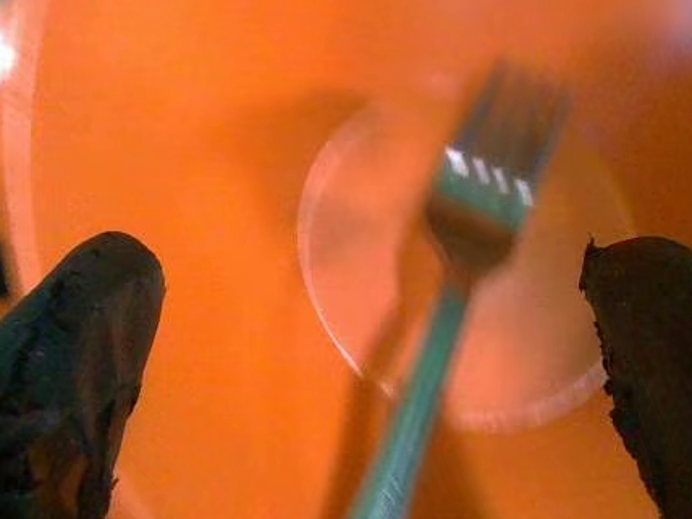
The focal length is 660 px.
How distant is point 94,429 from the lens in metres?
0.07

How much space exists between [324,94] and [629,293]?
0.407 feet

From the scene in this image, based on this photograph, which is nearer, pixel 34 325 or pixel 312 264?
pixel 34 325

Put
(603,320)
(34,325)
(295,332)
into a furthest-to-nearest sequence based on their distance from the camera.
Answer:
(295,332)
(603,320)
(34,325)

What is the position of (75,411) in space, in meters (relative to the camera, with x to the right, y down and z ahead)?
(-0.028, 0.016, 0.068)

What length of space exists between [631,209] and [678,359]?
12.8 cm

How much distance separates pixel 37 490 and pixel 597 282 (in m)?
0.08

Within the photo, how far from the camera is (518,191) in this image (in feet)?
0.61

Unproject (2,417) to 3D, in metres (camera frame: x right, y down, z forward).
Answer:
(-0.032, 0.015, 0.062)

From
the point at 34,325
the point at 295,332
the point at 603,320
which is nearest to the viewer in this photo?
the point at 34,325

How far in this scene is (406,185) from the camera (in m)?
0.19

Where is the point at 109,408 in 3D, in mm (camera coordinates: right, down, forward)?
(-27, 17, 76)

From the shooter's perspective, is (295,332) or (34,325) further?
(295,332)

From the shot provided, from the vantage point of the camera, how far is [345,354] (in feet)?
0.60

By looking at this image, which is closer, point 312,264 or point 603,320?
point 603,320

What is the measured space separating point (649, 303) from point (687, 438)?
0.02 meters

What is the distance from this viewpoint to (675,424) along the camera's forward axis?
0.08 meters

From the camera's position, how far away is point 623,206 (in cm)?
19.5

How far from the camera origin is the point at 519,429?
170mm

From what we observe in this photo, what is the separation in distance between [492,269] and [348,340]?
4.5 centimetres

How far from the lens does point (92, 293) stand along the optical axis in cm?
7.9

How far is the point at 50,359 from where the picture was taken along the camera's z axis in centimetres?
6.8
